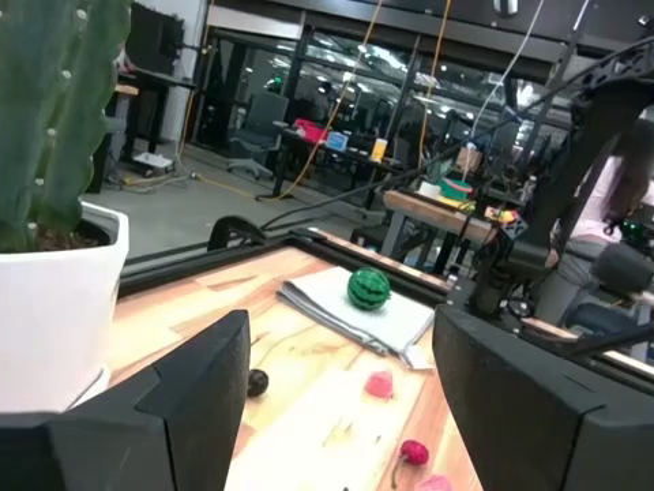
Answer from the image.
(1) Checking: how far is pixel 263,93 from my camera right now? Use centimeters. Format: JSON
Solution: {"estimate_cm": 474.4}
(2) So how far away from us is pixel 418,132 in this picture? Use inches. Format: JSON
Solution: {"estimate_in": 162.3}
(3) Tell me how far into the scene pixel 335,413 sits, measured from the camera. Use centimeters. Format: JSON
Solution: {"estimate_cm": 40.7}
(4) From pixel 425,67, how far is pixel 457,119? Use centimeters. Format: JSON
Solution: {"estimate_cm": 74.4}
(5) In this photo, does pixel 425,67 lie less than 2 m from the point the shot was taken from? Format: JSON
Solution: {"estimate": false}
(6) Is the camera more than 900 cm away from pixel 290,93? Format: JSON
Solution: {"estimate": false}
